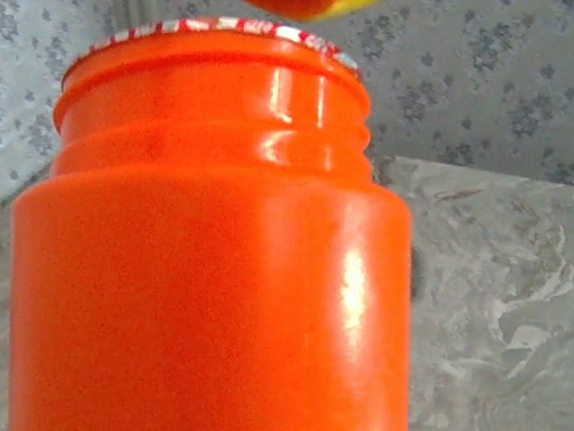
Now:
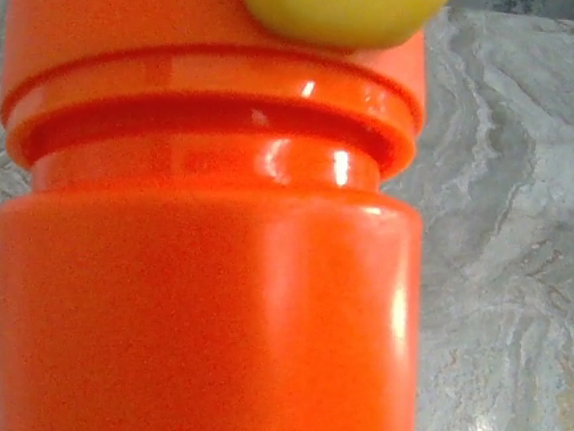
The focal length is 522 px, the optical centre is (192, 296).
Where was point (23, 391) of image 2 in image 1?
moved
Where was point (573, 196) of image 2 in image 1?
out of view
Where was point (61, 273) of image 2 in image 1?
moved
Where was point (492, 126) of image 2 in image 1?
out of view
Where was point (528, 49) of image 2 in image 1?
out of view
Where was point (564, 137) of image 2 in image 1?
out of view
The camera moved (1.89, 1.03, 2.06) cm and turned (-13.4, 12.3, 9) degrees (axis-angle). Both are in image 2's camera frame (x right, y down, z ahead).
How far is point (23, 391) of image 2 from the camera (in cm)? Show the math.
Same point in image 1: it moved, so can't triangulate
Estimated depth ~ 5.5 cm
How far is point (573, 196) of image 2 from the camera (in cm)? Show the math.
Same point in image 1: out of view, so can't triangulate
Estimated depth ~ 37.9 cm
